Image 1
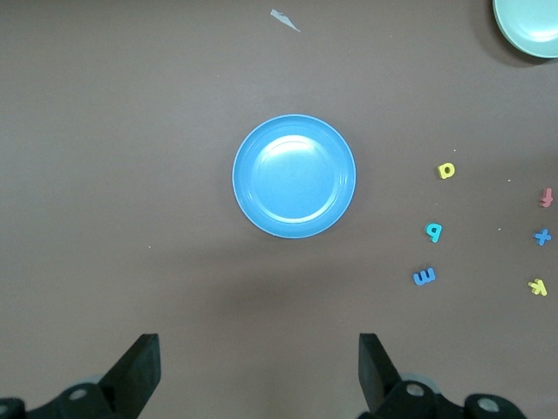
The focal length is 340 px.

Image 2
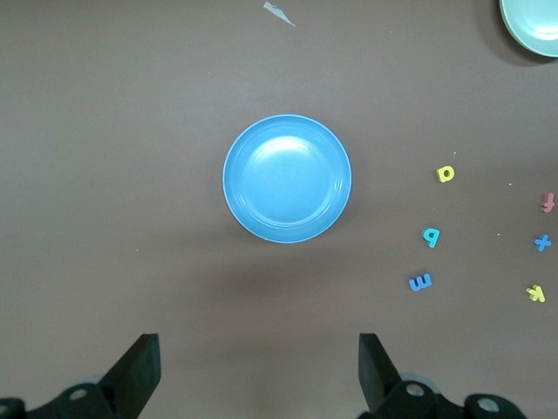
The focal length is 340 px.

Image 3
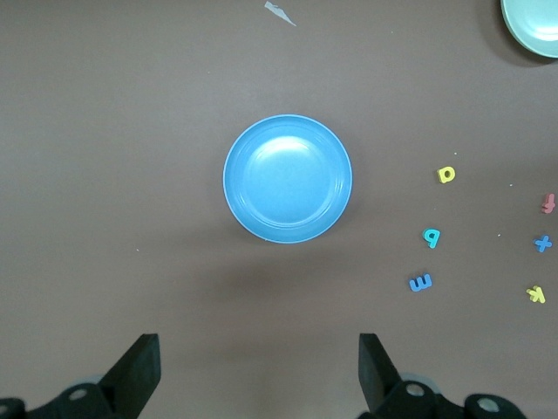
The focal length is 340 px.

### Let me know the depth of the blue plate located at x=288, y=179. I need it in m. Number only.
0.536

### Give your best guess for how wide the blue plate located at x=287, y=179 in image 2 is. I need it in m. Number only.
0.201

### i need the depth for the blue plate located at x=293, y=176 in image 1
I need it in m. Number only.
0.559

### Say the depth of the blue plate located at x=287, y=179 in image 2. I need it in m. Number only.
0.536

